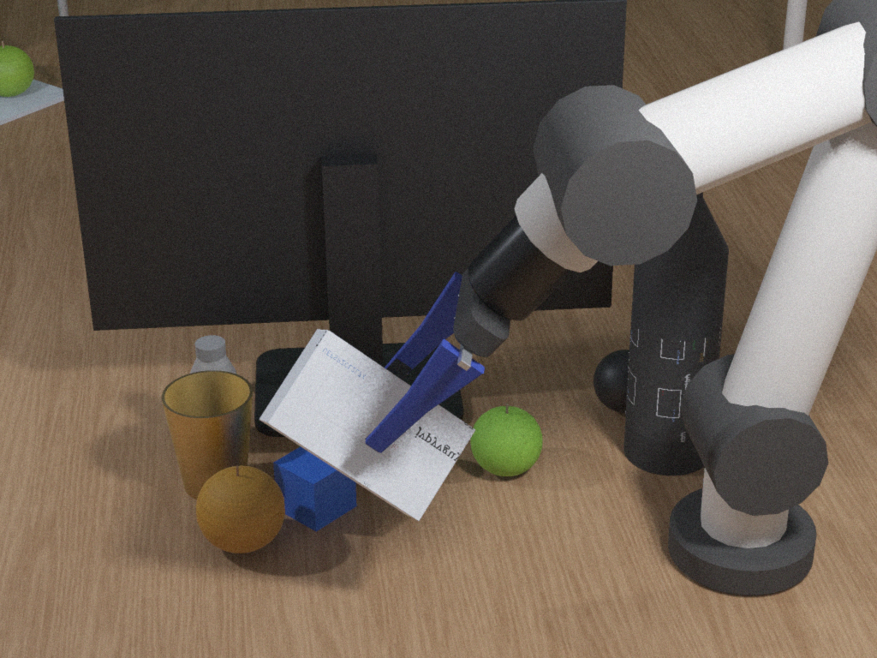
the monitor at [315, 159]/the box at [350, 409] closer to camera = The box.
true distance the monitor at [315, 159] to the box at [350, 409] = 0.35 meters.
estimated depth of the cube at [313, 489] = 1.54 meters.
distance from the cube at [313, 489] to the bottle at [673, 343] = 0.37 meters.
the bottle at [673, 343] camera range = 1.56 meters.
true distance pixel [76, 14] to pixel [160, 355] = 1.22 meters.
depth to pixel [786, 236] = 1.37 meters.
